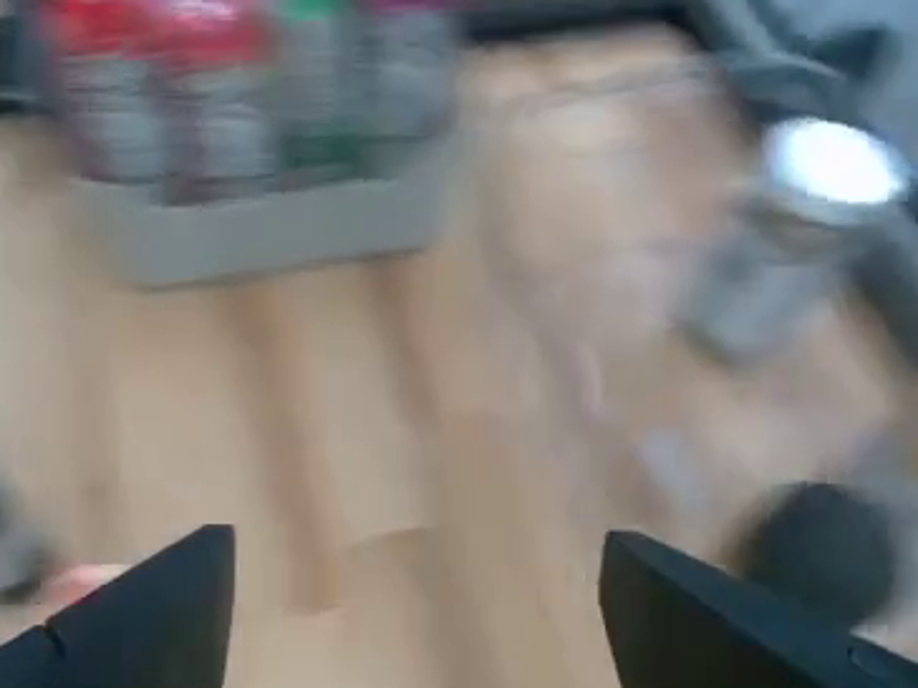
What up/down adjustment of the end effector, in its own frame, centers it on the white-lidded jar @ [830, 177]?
Shift 3.3 centimetres up.

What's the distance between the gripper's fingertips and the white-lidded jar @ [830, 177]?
The gap is 28.3 centimetres.

